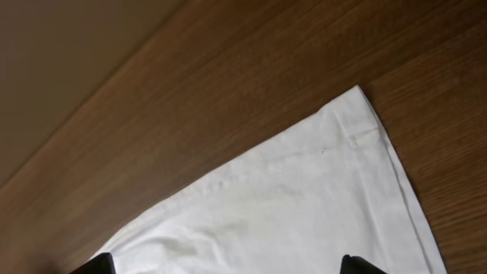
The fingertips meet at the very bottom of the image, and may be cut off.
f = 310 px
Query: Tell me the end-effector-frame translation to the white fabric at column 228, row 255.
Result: Left: 0.007m / down: 0.141m / forward: 0.161m
